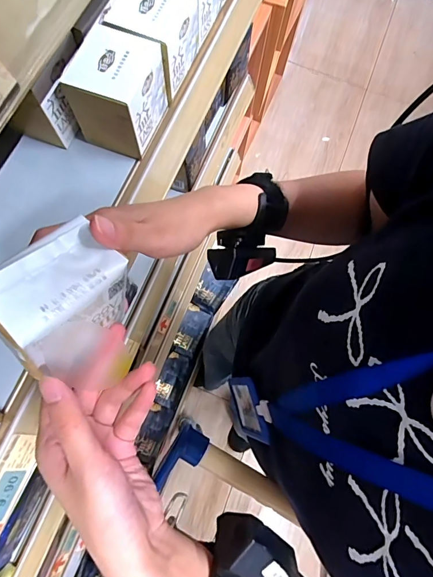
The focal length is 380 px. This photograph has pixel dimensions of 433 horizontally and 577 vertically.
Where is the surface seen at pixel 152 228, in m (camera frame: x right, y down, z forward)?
(-0.043, -0.041, 0.252)

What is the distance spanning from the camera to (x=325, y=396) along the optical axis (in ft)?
0.811

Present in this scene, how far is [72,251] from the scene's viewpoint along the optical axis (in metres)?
0.220

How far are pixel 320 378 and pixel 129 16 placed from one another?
340 millimetres

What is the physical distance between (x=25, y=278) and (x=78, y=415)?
0.085 meters

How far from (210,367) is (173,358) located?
191 millimetres

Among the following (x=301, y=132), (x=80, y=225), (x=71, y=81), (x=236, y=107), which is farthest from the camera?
(x=301, y=132)

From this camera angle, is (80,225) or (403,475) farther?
(80,225)

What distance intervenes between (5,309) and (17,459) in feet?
0.629

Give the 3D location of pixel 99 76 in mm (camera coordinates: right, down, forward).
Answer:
(-96, -174, 298)

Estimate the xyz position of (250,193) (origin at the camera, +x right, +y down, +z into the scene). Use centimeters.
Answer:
(2.9, -8.2, 31.9)

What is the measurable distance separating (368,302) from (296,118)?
1518 millimetres

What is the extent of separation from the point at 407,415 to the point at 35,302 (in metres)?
0.203

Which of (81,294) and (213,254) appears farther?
(213,254)

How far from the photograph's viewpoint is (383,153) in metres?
0.287

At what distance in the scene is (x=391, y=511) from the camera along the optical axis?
0.664 ft

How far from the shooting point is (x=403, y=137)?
266 millimetres

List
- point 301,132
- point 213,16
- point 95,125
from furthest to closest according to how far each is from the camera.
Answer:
point 301,132
point 213,16
point 95,125

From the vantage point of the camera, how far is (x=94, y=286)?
216 millimetres

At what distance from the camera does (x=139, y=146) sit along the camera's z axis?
35.3 centimetres

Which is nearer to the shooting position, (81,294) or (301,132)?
(81,294)

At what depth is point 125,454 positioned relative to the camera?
0.903ft

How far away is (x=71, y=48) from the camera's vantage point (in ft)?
1.048
